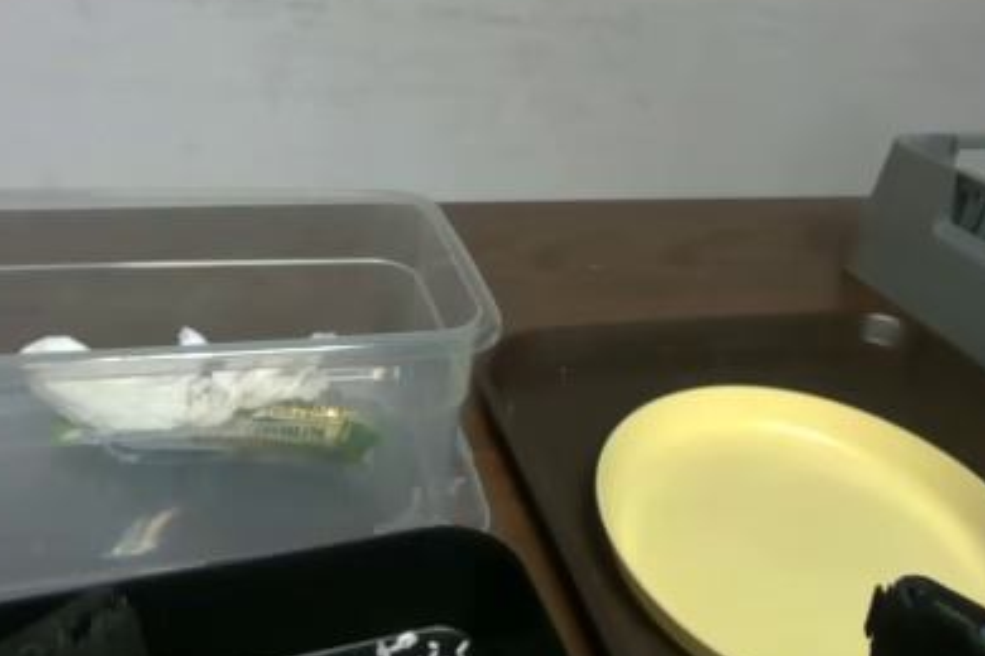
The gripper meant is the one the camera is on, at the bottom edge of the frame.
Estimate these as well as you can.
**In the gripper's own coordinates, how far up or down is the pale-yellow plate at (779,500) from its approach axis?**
15.6 cm down

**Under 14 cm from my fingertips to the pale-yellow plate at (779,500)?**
no

